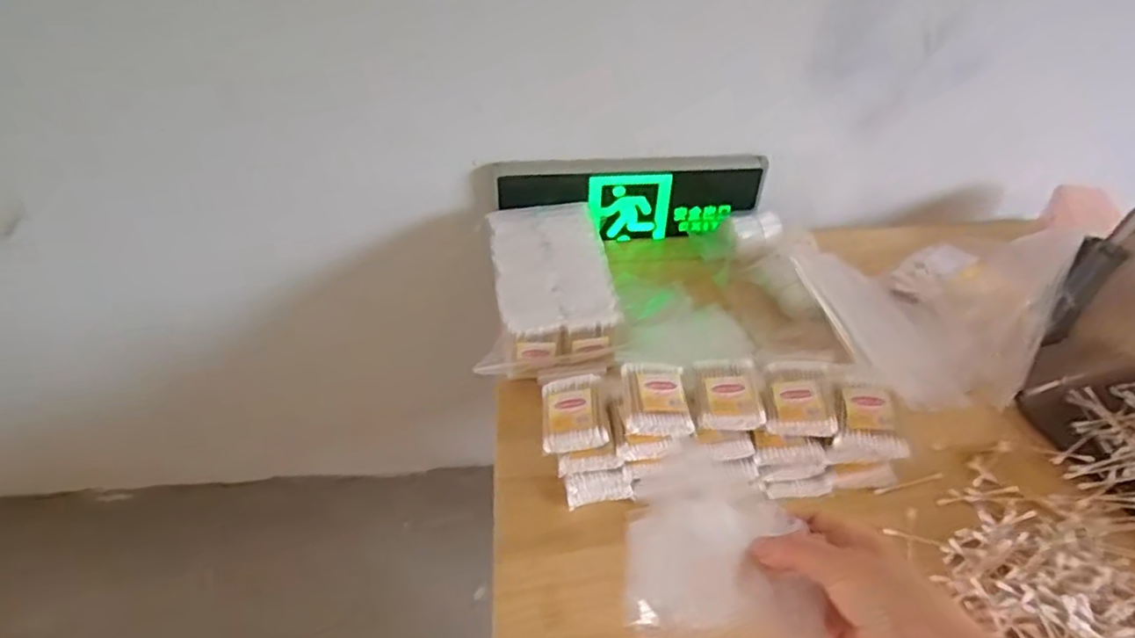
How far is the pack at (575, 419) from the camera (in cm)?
59.8
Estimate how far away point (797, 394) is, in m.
0.575
